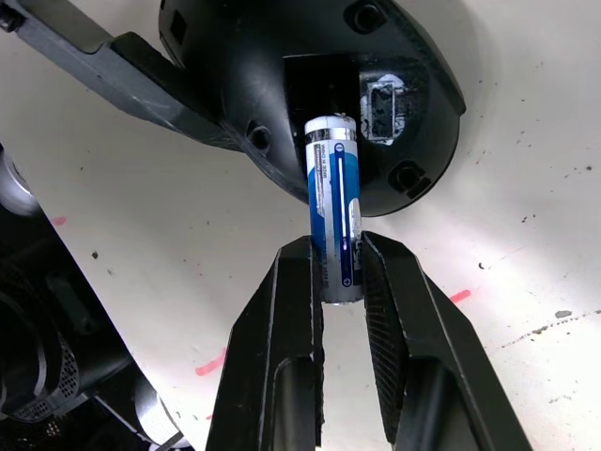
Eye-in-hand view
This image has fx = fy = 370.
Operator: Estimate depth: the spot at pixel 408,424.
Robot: 0.064 meters
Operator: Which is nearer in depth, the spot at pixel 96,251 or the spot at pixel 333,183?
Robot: the spot at pixel 333,183
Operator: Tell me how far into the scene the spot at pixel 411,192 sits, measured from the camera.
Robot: 0.104 meters
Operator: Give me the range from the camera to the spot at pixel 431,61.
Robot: 0.089 meters
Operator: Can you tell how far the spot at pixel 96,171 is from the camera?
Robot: 0.159 meters
